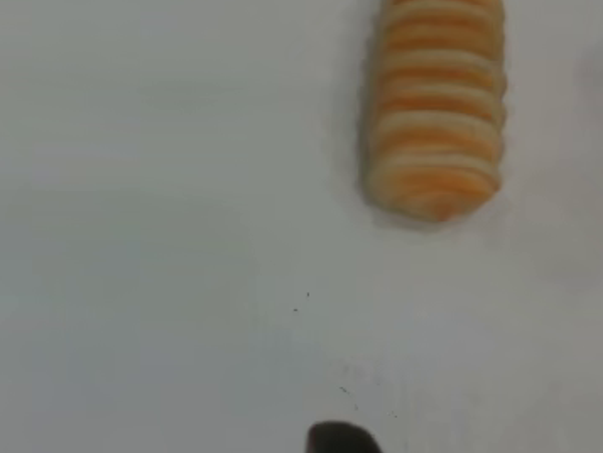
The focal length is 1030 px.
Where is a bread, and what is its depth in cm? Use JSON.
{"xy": [436, 85], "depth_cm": 48.8}
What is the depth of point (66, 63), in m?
0.523
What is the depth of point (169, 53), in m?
0.530
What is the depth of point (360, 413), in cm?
46.1
